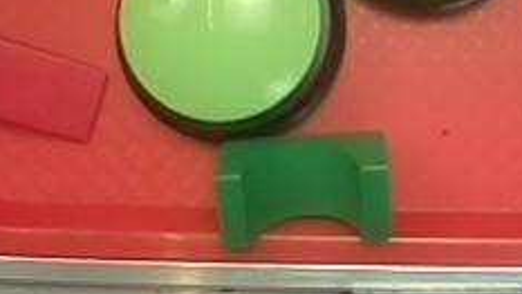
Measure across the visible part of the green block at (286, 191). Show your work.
Real span ≈ 6.0 cm
Edge pixels: (216, 196), (390, 185)
Span in pixels = √((390 - 216)² + (196 - 185)²) = 174 px
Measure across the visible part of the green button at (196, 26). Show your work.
Real span ≈ 8.0 cm
Edge pixels: (117, 26), (343, 26)
Span in pixels = 343 - 117 = 226 px
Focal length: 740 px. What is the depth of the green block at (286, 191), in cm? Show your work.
Distance from the camera = focal length × real span / span in pixels = 740 × 6.0 / 174 = 25.5 cm
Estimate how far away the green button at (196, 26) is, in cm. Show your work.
Distance from the camera = focal length × real span / span in pixels = 740 × 8.0 / 226 = 26.2 cm
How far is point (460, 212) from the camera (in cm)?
29.1
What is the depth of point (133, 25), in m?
0.259
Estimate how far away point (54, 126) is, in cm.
28.2
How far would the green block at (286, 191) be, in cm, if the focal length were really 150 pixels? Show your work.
Distance from the camera = focal length × real span / span in pixels = 150 × 6.0 / 174 = 5.2 cm
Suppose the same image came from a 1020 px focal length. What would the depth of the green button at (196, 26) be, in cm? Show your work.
Distance from the camera = focal length × real span / span in pixels = 1020 × 8.0 / 226 = 36.1 cm
